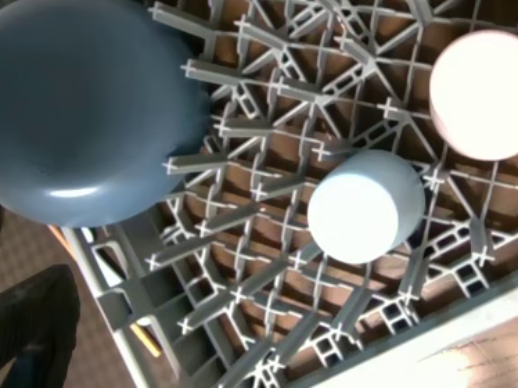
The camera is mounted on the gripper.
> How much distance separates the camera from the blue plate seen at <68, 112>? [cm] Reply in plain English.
Close to 32.9 centimeters.
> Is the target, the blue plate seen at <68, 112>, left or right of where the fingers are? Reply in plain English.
Going by the photo, left.
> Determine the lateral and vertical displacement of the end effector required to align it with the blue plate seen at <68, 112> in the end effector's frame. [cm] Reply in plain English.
It's 18.0 centimeters left and 5.0 centimeters down in the gripper's frame.
